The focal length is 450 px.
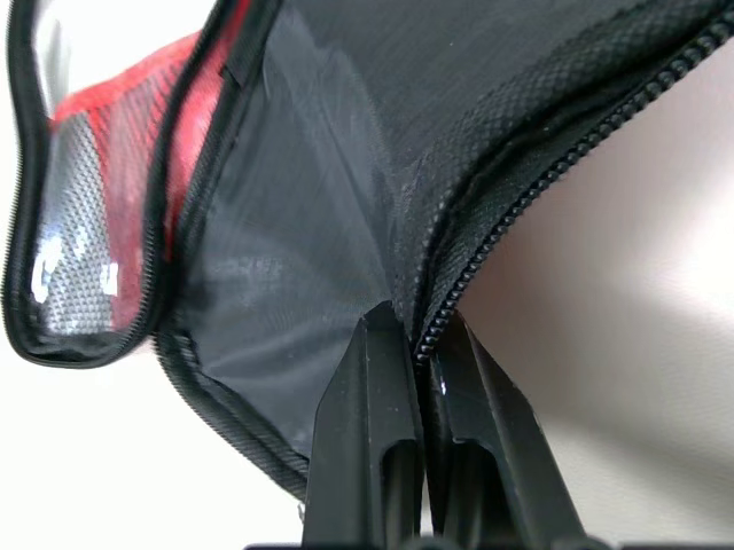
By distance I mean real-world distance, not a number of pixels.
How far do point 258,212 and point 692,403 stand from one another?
0.118 meters

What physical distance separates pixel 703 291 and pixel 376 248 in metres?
0.068

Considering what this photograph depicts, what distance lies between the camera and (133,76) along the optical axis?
0.171 m

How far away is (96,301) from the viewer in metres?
0.171

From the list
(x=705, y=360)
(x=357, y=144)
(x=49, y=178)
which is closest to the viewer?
(x=705, y=360)

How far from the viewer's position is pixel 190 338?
147 millimetres

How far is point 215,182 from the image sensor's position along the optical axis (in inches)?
5.86

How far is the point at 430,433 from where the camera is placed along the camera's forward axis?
67 mm

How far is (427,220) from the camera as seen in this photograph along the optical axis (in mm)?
72

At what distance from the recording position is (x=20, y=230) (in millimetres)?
194

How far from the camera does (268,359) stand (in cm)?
12.7

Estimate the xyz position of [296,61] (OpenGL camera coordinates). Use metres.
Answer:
(-0.020, 0.065, -0.138)

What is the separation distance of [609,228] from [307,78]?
93mm

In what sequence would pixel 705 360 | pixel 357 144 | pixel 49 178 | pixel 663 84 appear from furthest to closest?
pixel 49 178 > pixel 357 144 > pixel 705 360 > pixel 663 84

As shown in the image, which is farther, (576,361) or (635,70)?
(576,361)

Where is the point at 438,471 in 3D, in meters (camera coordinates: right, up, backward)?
(0.011, -0.028, -0.065)

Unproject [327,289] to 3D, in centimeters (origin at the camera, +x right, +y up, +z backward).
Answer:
(-0.9, -0.4, -11.9)

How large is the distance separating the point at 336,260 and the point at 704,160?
0.269 ft

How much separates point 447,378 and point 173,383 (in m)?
0.104

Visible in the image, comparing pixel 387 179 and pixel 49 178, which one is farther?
pixel 49 178

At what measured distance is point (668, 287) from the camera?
91 mm
